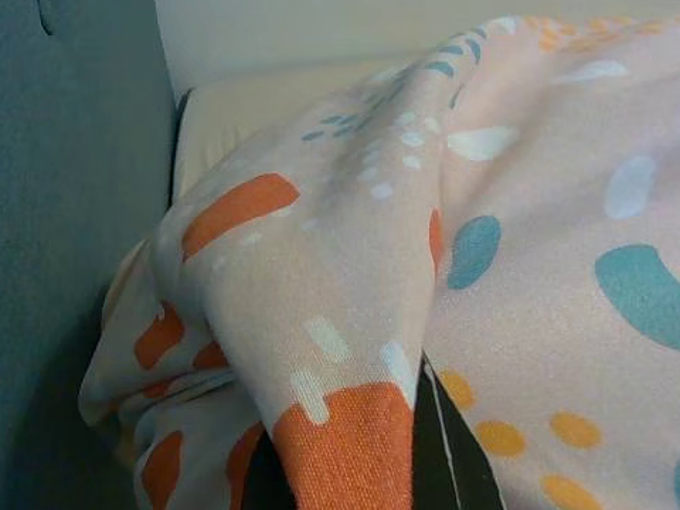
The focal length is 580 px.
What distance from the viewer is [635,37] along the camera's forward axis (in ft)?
0.566

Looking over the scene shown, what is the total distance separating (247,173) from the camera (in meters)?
0.131

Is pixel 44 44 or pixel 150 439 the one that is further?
pixel 44 44

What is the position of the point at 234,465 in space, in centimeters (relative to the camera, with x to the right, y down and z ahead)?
(-2.0, 3.9, 10.5)

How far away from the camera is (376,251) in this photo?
8.9cm

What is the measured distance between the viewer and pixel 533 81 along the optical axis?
16.1cm

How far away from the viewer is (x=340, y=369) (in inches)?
2.90

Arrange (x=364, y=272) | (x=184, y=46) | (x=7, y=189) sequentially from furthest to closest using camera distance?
(x=184, y=46), (x=7, y=189), (x=364, y=272)

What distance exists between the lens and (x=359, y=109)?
144 millimetres

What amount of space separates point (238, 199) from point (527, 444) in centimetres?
7.1

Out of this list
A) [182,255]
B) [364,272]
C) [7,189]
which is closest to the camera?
[364,272]

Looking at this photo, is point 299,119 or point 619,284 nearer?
point 619,284

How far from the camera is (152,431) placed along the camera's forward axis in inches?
6.07

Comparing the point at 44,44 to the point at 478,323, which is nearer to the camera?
the point at 478,323

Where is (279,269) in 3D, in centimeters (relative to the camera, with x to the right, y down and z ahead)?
(-0.9, 0.2, 8.7)

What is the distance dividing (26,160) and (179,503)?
0.816 ft

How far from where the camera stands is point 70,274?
34.2 cm

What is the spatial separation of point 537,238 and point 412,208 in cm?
3.4

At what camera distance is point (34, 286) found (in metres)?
0.294

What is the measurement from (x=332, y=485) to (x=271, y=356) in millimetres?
19

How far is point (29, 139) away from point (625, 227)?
0.994 feet

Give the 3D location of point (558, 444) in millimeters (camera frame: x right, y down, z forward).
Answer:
(35, 30, 93)

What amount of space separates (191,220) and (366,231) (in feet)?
0.162
